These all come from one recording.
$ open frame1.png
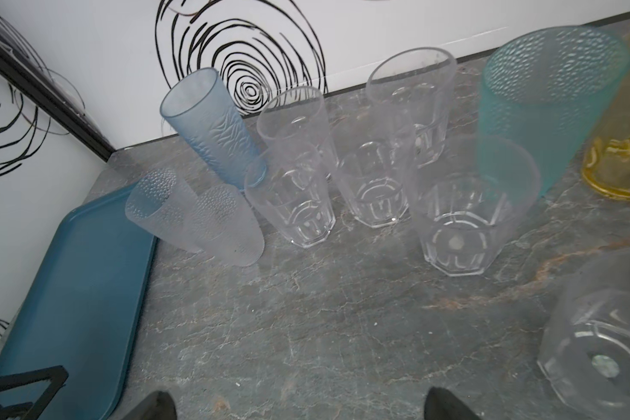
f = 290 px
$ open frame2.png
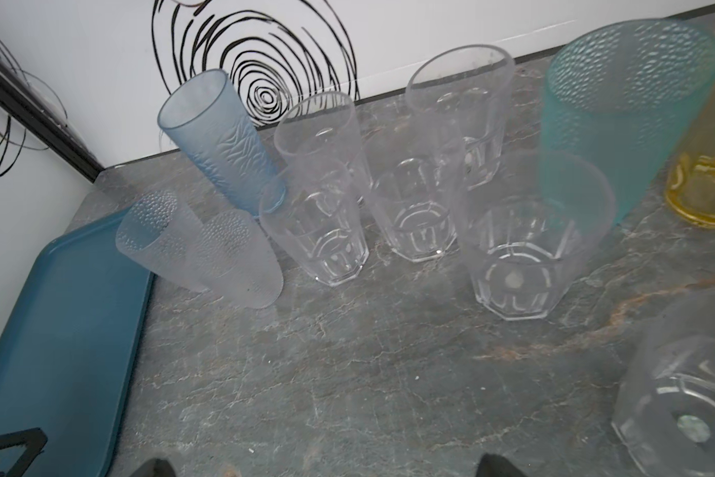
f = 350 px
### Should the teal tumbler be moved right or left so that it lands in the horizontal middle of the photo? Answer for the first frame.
Left

